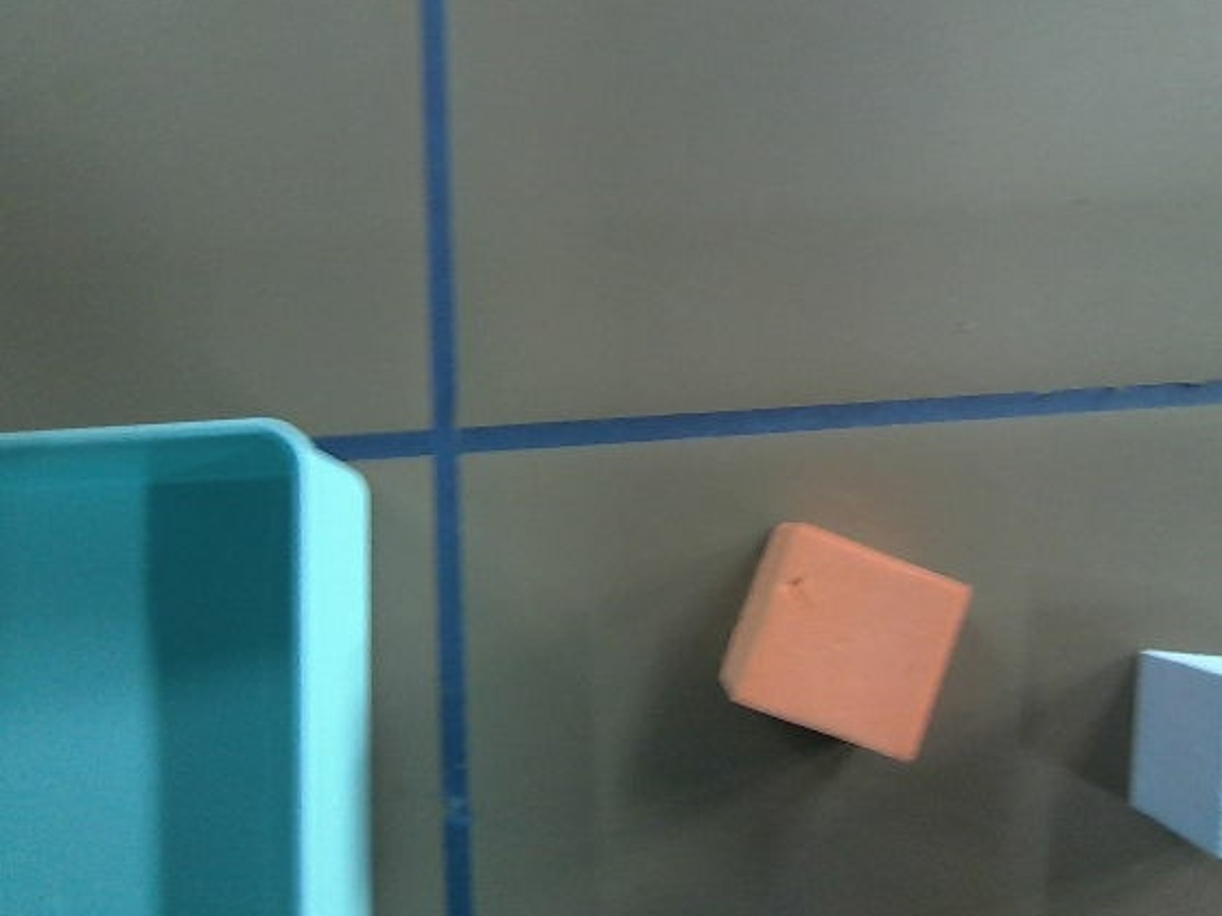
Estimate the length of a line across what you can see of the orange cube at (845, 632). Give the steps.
Physical size ~ 6.1 cm
Endpoints: (812, 728), (875, 551)
Size in the image = sqrt((875 - 812)**2 + (728 - 551)**2) = 188 px
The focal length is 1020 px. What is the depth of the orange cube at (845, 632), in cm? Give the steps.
Distance = focal length * physical size / size in the image = 1020 * 6.1 / 188 = 33.1 cm
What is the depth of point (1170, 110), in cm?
42.5
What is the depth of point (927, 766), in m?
0.392
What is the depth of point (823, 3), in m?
0.419
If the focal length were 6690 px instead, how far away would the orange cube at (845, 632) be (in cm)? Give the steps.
Distance = focal length * physical size / size in the image = 6690 * 6.1 / 188 = 217.1 cm
